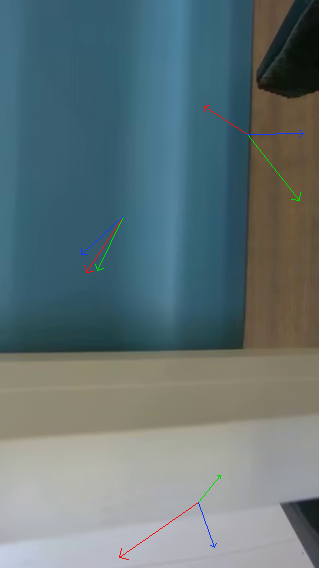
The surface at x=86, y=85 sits 84 mm from the camera.
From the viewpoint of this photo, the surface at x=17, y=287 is 82 mm away.
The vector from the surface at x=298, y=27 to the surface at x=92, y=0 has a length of 48 mm.
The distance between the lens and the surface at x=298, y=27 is 72 mm.
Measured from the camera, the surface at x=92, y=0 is 83 mm away.
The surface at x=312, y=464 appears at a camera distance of 65 mm.
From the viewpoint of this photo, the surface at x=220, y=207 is 93 mm away.
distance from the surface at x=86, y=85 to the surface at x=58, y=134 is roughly 14 mm
